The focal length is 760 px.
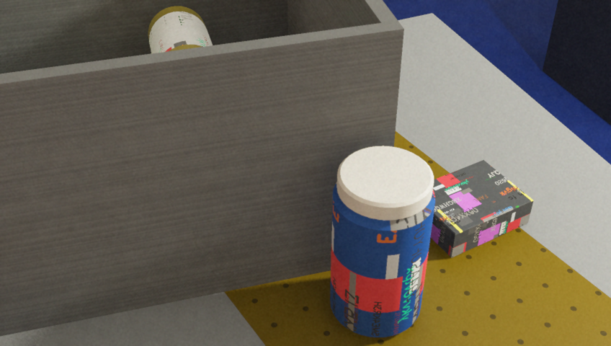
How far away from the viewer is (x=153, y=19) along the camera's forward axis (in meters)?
0.720

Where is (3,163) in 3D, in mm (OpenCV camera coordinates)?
(-196, -6, 489)

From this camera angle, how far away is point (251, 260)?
603 millimetres

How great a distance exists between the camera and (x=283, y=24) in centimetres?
80.8

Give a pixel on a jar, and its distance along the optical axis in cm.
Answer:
(380, 240), 50.9 cm

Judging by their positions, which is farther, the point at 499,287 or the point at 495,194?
the point at 495,194

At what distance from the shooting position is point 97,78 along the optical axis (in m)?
0.469

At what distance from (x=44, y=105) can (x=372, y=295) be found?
0.847 feet

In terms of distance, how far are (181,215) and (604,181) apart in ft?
1.361

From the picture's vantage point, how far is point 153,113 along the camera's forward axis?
49.5 centimetres

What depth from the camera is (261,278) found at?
619 mm

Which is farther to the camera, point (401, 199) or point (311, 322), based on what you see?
point (311, 322)

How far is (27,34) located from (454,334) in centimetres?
49.4

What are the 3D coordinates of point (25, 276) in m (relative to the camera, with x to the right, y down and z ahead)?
(-0.205, 0.076, 0.553)

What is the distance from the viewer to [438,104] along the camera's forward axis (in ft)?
2.712

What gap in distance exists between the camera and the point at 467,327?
58.7 cm

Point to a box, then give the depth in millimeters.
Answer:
(475, 207), 653 millimeters

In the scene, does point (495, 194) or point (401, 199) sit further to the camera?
point (495, 194)

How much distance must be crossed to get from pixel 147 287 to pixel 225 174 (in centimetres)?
12.1
